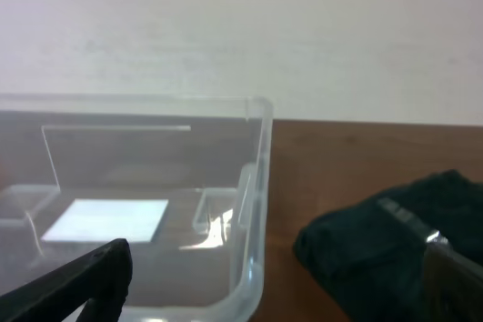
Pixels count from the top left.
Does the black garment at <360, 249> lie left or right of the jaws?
right

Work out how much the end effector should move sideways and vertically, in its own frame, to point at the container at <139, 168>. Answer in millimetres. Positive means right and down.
-179, 102

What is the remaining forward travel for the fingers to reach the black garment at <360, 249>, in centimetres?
11.7

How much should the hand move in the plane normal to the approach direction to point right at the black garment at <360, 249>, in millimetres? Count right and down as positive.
69, 98

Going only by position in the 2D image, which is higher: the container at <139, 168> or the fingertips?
the container at <139, 168>

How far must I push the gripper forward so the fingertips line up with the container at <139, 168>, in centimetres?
27.0

